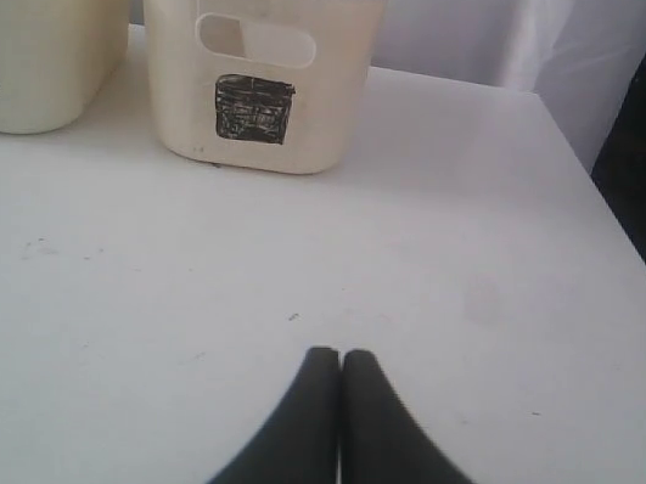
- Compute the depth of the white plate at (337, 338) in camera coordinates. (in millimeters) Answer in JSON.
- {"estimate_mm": null}
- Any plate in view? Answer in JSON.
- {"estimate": false}
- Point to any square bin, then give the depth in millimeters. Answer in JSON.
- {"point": [264, 78], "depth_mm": 417}
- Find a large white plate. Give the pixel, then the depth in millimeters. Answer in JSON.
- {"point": null, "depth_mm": null}
